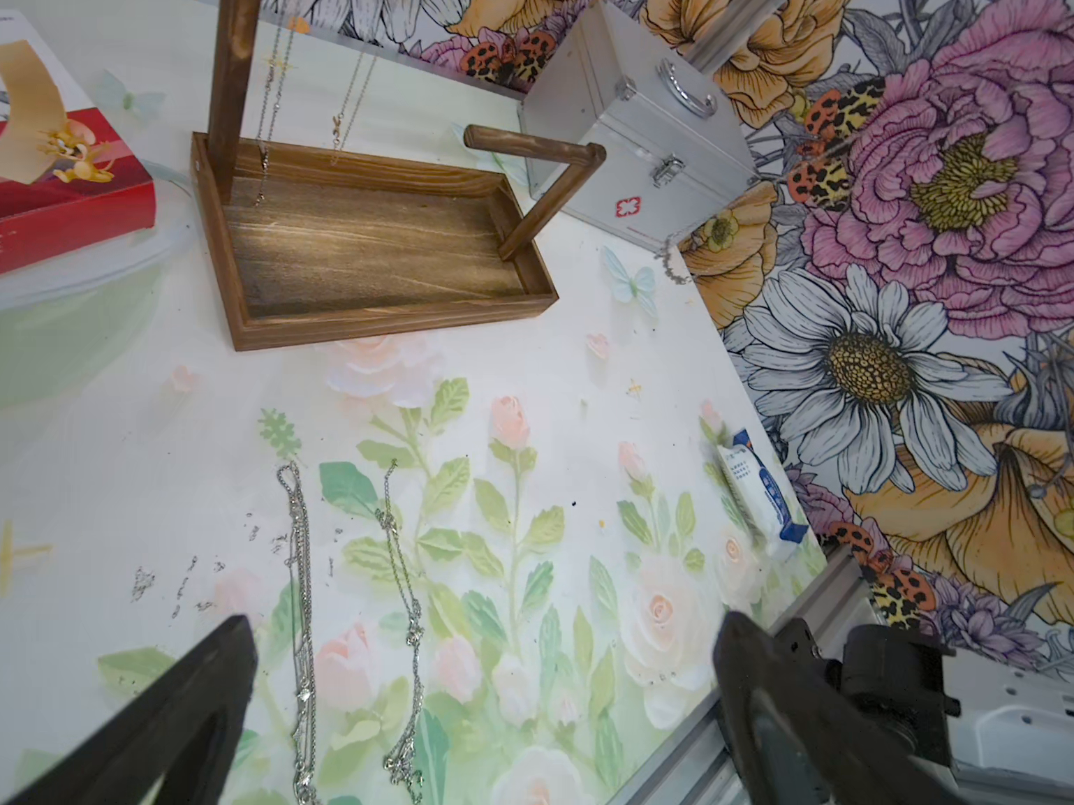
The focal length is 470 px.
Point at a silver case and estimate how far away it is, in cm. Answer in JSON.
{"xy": [647, 130], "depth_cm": 52.3}
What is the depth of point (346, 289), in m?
0.40
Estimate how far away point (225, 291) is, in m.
0.33
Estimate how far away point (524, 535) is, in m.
0.40
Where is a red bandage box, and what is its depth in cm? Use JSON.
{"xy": [19, 171], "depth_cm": 26.1}
